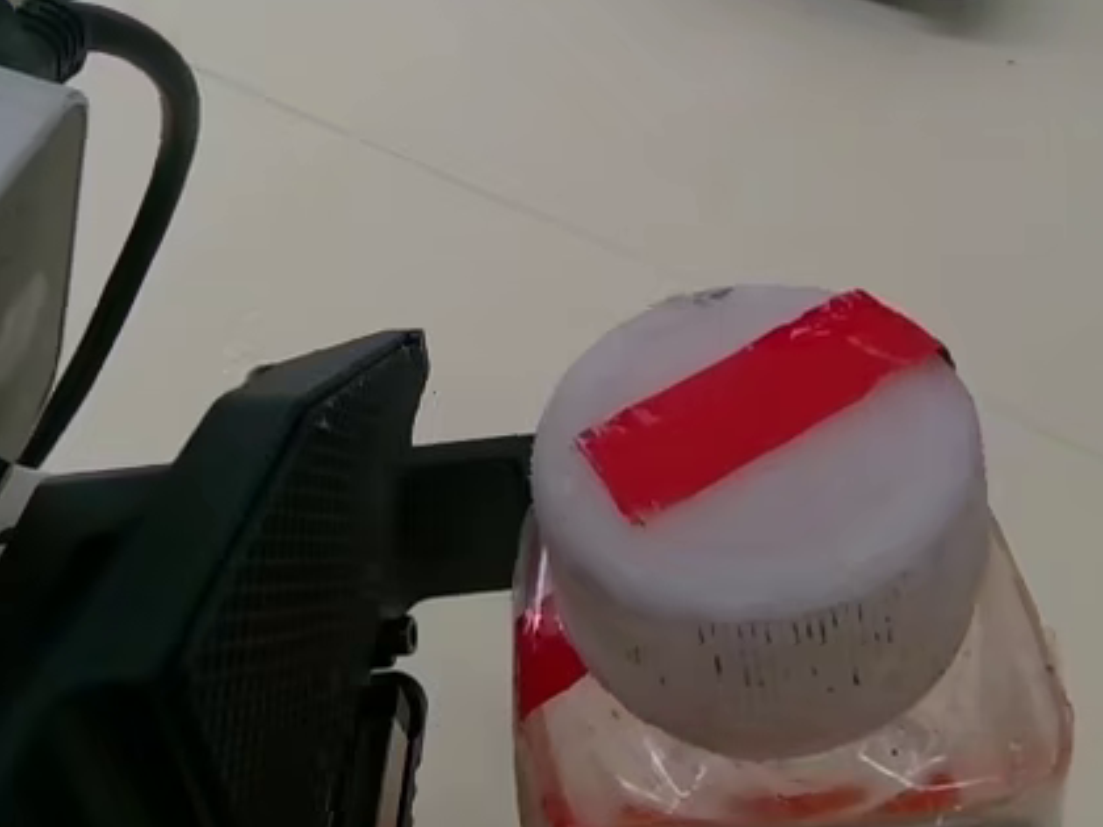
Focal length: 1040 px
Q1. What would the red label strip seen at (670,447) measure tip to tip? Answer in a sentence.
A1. Tip to tip, the red label strip seen at (670,447) measures about 3.1 cm.

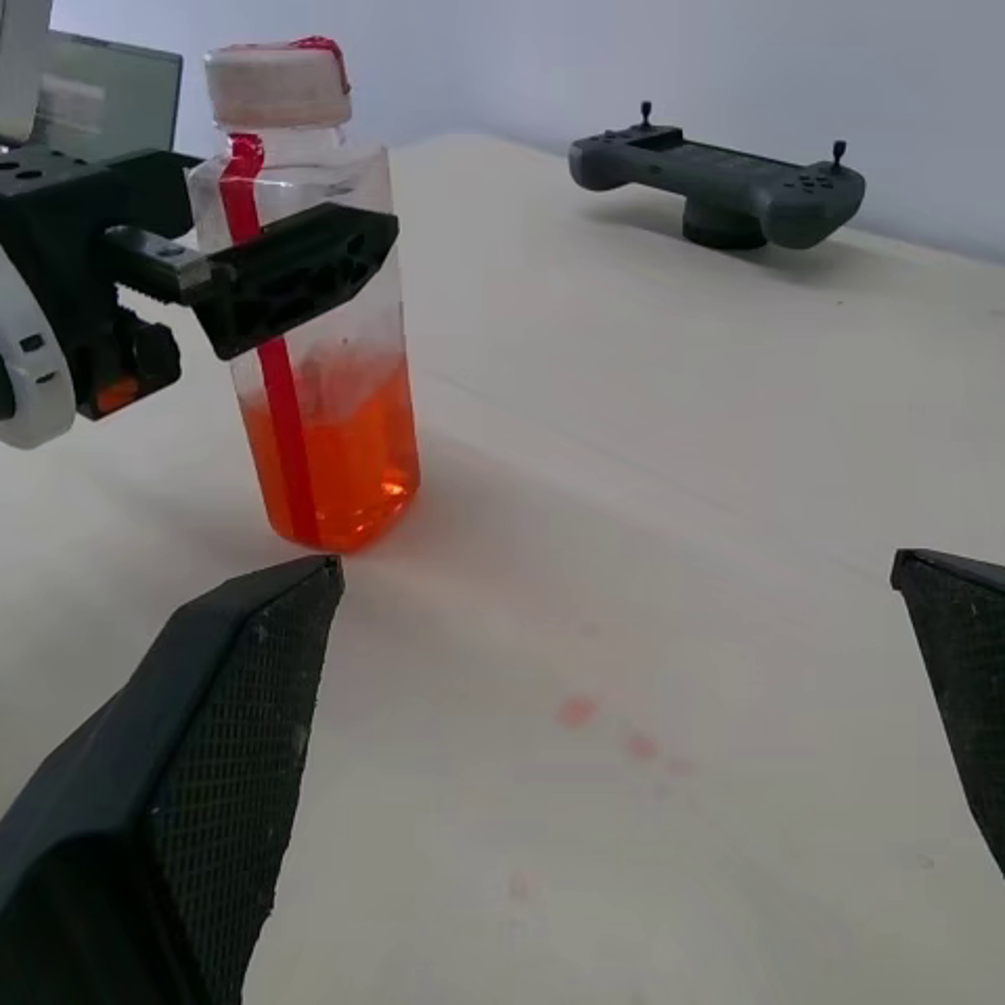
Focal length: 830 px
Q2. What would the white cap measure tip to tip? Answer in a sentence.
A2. Tip to tip, the white cap measures about 3.5 cm.

